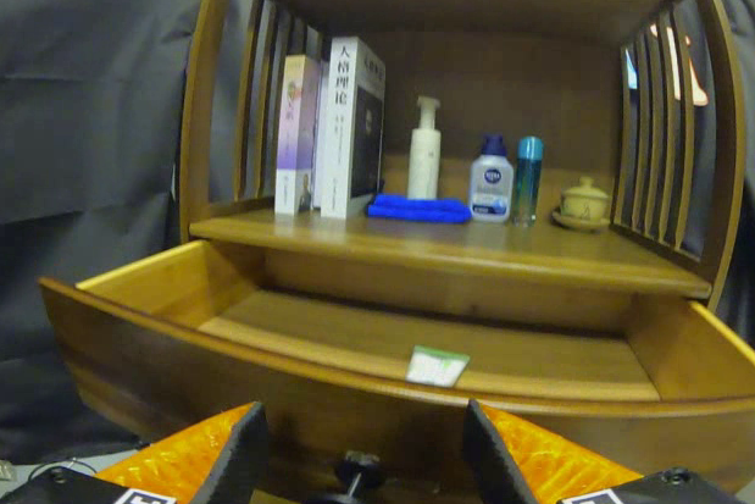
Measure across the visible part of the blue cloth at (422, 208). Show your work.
Actual span: about 13.4 cm
Endpoints: (370, 205), (470, 211)
Apparent span = sqrt((470 - 370)^2 + (211 - 205)^2) = 100 px
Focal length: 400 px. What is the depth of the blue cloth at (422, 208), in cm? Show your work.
Depth = focal length * actual span / apparent span = 400 * 13.4 / 100 = 53.6 cm
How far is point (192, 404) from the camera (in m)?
0.199
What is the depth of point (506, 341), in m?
0.415
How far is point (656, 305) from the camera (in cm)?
34.6
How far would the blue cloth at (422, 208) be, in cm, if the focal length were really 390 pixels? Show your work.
Depth = focal length * actual span / apparent span = 390 * 13.4 / 100 = 52.3 cm
